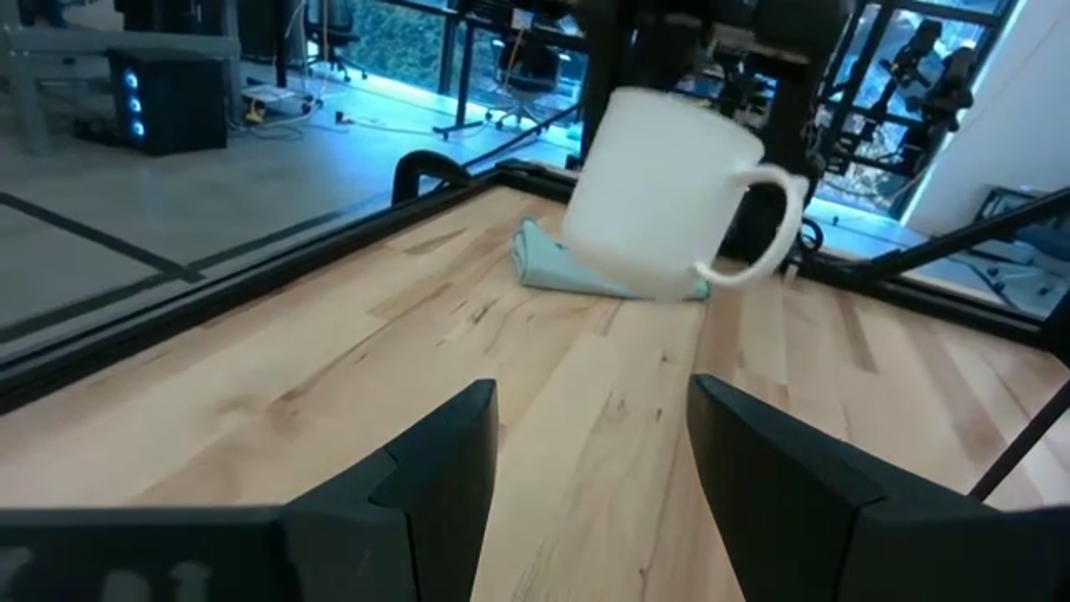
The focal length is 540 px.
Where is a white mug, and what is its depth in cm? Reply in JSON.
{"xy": [671, 166], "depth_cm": 25.5}
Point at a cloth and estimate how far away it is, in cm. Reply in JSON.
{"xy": [547, 270], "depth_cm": 51.9}
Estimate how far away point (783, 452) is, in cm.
7.2
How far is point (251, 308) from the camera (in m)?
0.398
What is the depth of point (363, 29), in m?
4.537
